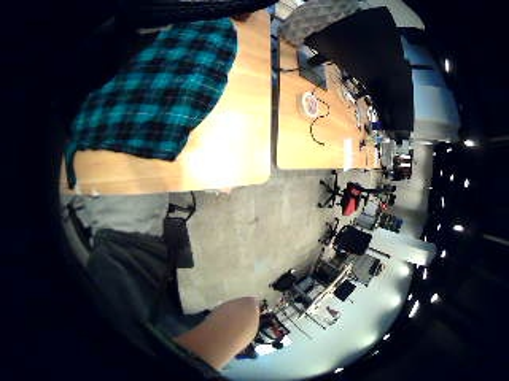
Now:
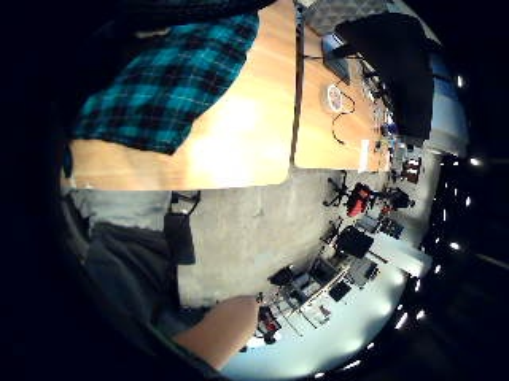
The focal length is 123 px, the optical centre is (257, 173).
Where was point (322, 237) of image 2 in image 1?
[320, 239]
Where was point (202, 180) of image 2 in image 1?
[198, 183]
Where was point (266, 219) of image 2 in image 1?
[262, 225]
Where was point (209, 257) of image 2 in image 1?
[208, 267]
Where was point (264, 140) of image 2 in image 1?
[247, 146]
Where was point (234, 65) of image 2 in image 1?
[218, 86]
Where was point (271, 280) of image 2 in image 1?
[273, 286]
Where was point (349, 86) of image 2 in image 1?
[326, 91]
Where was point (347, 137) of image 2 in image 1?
[326, 138]
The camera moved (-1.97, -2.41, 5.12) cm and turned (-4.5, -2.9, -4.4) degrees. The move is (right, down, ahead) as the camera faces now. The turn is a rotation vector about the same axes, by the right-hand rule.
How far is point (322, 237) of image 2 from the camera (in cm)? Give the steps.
In image 1: (320, 239)
Lens distortion: too large to triangulate
Estimated depth ~ 213.9 cm
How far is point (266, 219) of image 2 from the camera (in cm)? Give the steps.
In image 1: (262, 225)
Lens distortion: small
Without the rotation = (262, 225) rotated by (4.5, 2.9, 4.4) degrees = (264, 215)
Parallax in y = 215 - 219 = -4 px, too small to triangulate
Estimated depth ~ 134.4 cm
